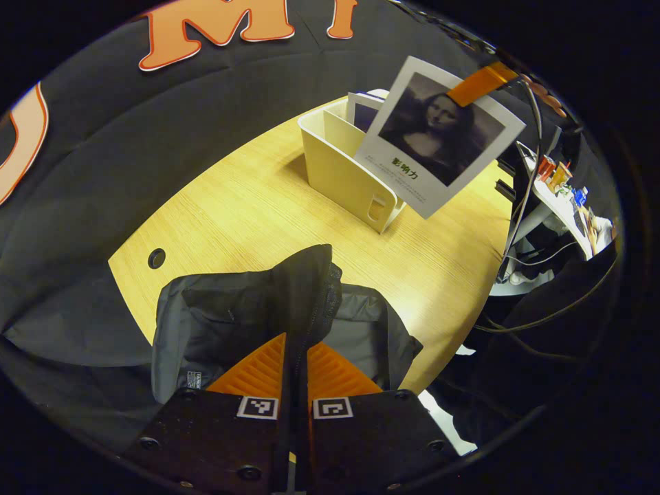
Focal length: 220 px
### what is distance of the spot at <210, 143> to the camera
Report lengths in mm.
That's 440 mm.

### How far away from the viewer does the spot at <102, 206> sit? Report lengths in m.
The camera is 0.277 m from the spot at <102, 206>.

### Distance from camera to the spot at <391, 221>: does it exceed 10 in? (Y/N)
Y

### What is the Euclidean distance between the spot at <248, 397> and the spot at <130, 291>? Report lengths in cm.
Around 52.7 cm, point to point.

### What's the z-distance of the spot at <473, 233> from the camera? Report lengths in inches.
Estimated at 19.0 in.

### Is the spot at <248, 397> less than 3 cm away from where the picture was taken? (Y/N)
N

